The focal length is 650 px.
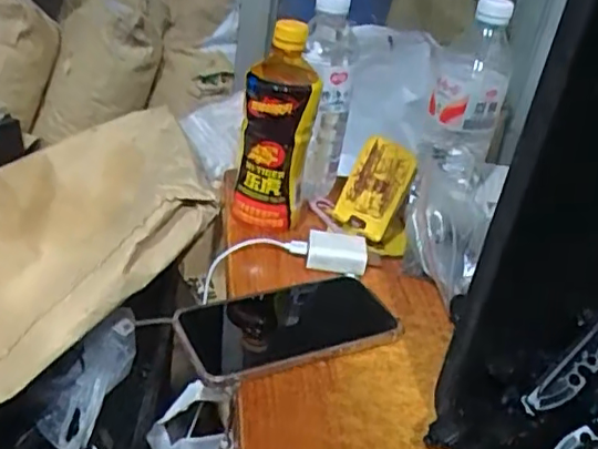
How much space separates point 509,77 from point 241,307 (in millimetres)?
357

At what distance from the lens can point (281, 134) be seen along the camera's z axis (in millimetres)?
570

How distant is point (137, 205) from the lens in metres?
0.775

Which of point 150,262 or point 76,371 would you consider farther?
point 76,371

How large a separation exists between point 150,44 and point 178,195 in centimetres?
72.1

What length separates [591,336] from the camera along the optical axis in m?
0.396

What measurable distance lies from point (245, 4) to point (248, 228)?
88.3cm

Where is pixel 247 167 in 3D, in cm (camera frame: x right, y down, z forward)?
(-4.8, -5.3, 60.8)

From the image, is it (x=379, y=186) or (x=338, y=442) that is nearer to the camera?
(x=338, y=442)

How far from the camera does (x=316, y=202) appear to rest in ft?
2.236

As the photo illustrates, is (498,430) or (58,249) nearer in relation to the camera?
(498,430)

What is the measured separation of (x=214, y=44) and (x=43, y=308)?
2.653 ft

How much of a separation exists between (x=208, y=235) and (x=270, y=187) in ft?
0.741

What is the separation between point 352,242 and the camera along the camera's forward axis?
603mm

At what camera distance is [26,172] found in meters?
0.826

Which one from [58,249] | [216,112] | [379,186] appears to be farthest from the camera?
[216,112]

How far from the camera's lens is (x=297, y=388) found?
46.7 cm

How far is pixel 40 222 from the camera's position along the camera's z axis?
0.814 meters

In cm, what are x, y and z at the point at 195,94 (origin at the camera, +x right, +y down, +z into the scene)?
(-22.4, -28.0, 140.5)

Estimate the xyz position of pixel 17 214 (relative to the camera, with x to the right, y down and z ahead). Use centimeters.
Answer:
(-35.3, -1.3, 80.6)

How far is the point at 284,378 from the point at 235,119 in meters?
0.715

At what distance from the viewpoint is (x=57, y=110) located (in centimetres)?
144.2

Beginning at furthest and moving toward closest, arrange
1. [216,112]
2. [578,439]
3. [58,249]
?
[216,112] > [58,249] > [578,439]
